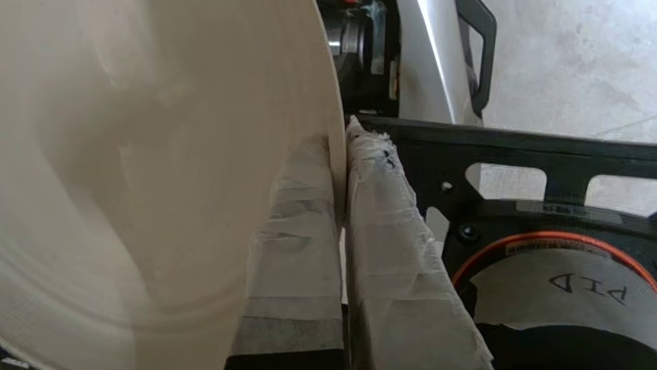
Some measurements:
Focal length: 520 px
Question: Please tell me the depth of the spot at pixel (589, 33) as seen from the camera. Tell me briefly.
Answer: Estimated at 39.1 inches.

Question: Please tell me the depth of the spot at pixel (591, 87) as seen from the camera. Tell me briefly.
Answer: Estimated at 40.7 inches.

Question: Please tell me the depth of the spot at pixel (503, 7) as seen from the camera. Tell me briefly.
Answer: Estimated at 39.9 inches.

